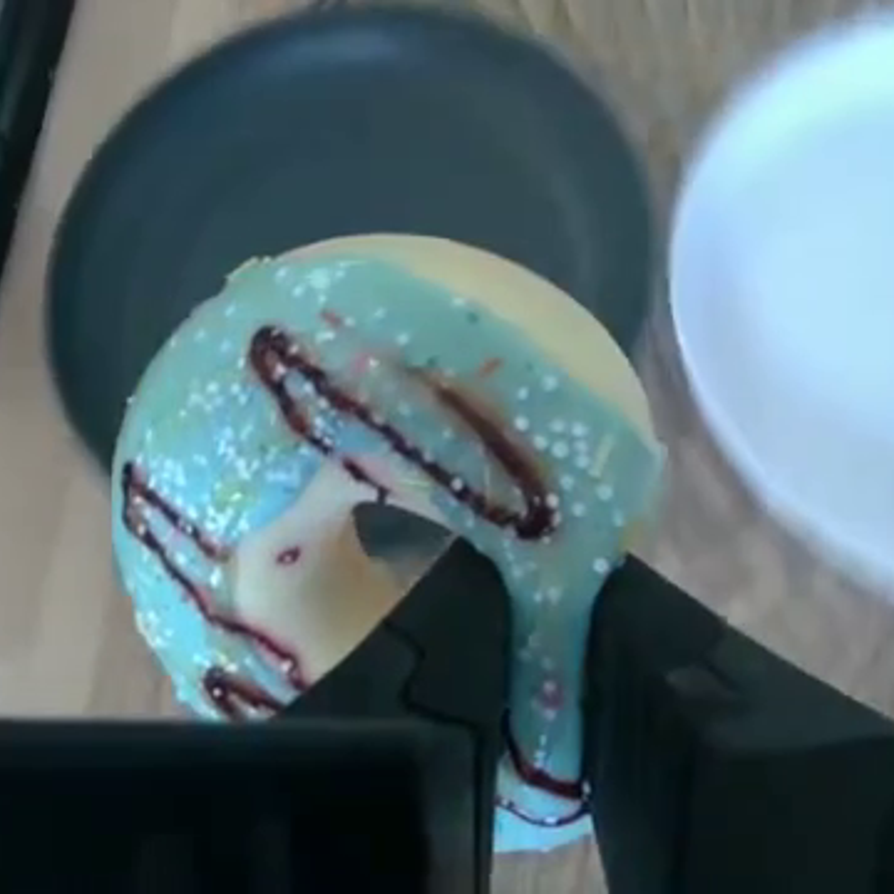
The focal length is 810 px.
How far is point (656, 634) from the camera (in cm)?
7.5
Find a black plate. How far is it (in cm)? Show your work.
Position in the image: (381, 120)
Opposite edges: (50, 271), (624, 143)
Apparent size = √((624 − 50)² + (271 − 143)²) = 588 px
Actual size ≈ 18.5 cm
Depth = focal length × actual size ÷ apparent size = 810 × 18.5 ÷ 588 = 25.5 cm
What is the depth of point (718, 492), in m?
0.247
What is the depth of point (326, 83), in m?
0.280
